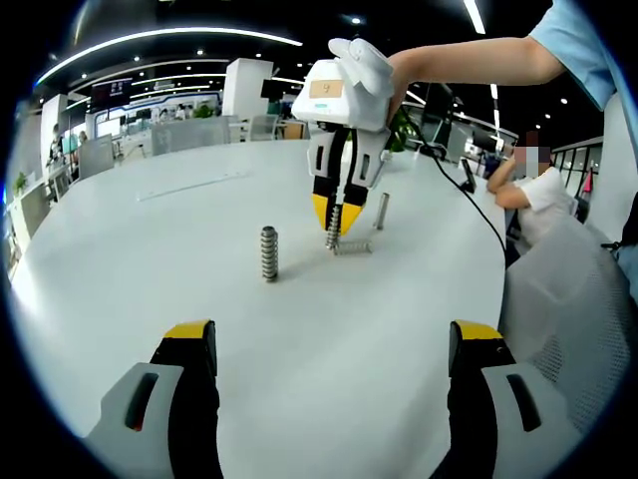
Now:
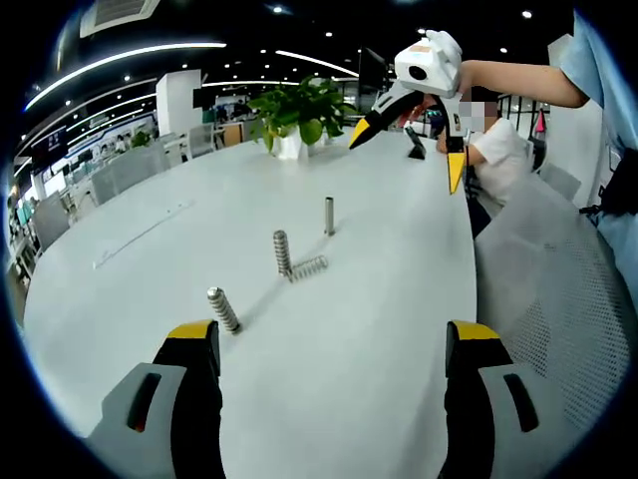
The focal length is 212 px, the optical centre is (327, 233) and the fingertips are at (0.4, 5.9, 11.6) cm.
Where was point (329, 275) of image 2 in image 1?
[370, 261]
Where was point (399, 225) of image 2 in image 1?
[442, 238]
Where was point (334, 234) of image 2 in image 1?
[382, 229]
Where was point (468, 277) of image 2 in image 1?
[494, 296]
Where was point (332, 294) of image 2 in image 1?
[371, 275]
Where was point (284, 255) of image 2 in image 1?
[336, 230]
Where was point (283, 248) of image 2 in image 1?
[337, 222]
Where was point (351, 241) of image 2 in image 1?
[396, 240]
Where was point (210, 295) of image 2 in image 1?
[264, 233]
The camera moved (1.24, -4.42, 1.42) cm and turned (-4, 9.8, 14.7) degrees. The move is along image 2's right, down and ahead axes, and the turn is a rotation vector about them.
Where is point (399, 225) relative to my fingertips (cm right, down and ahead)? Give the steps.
Same point in image 1: (442, 238)
Lens distortion: too large to triangulate
Depth by eye: about 34.4 cm
Right of the camera: about 12.1 cm
Down from the camera: about -1.4 cm
From the fingertips = (right, down, depth) - fingertips = (12.1, -1.4, 34.4) - (0.4, 5.9, 11.6) = (11.7, -7.3, 22.8) cm
Between the fingers? no
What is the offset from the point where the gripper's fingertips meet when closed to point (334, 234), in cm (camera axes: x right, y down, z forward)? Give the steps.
Same point in image 1: (382, 229)
Lens distortion: small
Without the rotation = (382, 229) rotated by (4, -9.8, -14.7) degrees = (341, 206)
Disparity in y = 206 - 234 = -28 px
Pixels from centre = 206 - 233 = -27 px
Depth = (focal length * move down - pixels from centre * move ahead) / disparity = (212 * (-4.42) - (-27) * 1.42) / (-28) = (-937.04 - (-38.34)) / (-28) = -898.7 / (-28) = 32.1 cm
Right of the camera = (x - centre x) * depth / focal length = (334 - 327) * 32.1 / 212 = 1.1 cm
Down from the camera = (y - centre y) * depth / focal length = (234 - 233) * 32.1 / 212 = 0.2 cm
From the fingertips = (right, down, depth) - fingertips = (1.1, 0.2, 32.1) - (0.4, 5.9, 11.6) = (0.7, -5.7, 20.5) cm
Between the fingers? no
